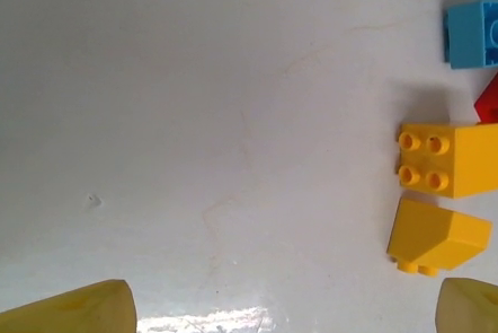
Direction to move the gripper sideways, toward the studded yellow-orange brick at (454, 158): right.
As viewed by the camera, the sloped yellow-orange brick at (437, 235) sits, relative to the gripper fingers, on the right.
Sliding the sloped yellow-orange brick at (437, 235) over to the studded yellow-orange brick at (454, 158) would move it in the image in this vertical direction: up.
